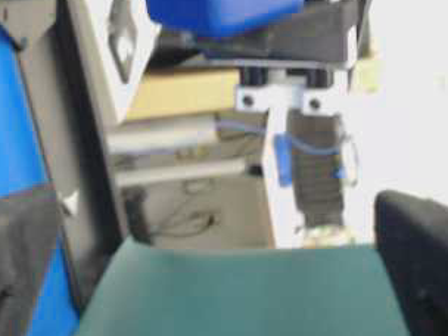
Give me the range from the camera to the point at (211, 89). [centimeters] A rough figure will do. It's roughly 264 centimeters from the lens.
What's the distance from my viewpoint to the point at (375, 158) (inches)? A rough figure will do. The camera is 126 inches from the point at (375, 158).
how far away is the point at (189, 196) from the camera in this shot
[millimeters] The point at (189, 196) sits about 3258 millimeters away.
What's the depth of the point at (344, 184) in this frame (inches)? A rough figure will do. 104 inches, roughly.
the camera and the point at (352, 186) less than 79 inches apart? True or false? False.
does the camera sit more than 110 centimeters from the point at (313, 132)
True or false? True.
